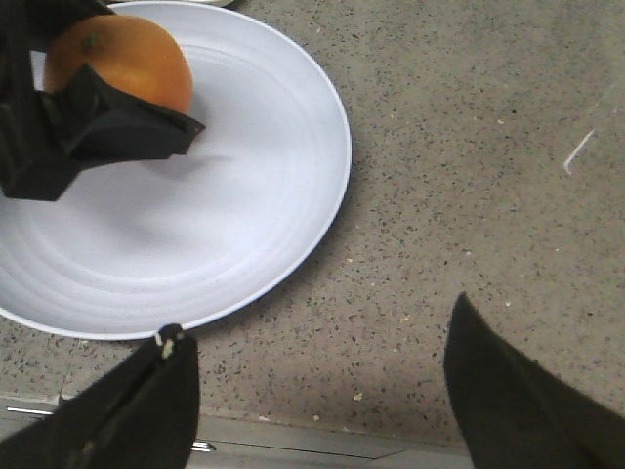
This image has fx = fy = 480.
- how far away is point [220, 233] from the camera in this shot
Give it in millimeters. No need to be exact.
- 272 mm
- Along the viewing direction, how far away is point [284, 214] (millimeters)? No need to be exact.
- 274 mm
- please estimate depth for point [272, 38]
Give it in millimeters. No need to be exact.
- 313 mm
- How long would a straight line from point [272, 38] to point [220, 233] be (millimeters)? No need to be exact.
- 135 mm
